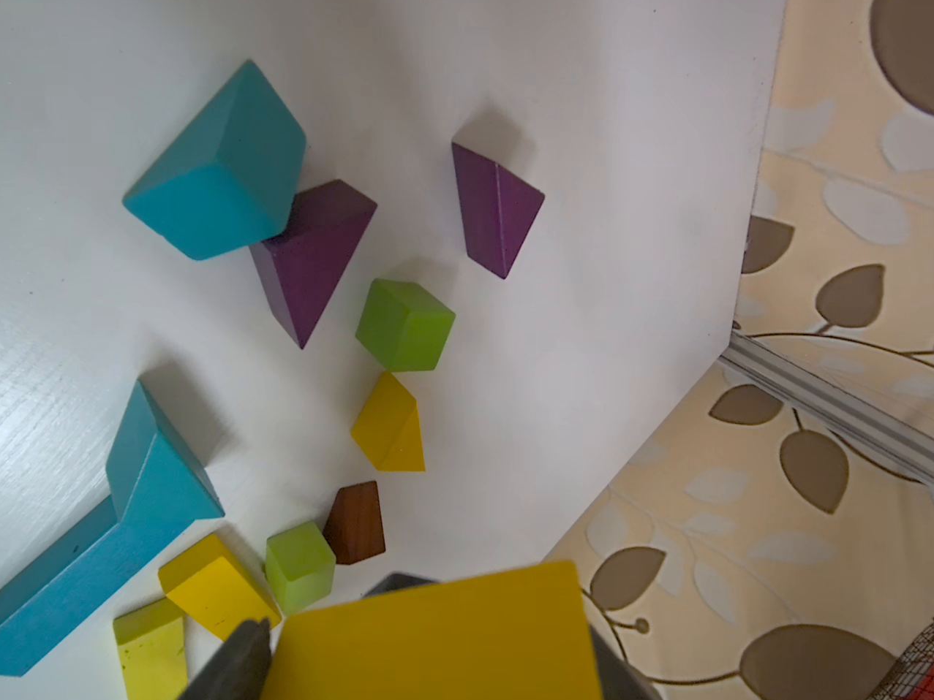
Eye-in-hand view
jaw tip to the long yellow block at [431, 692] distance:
3cm.
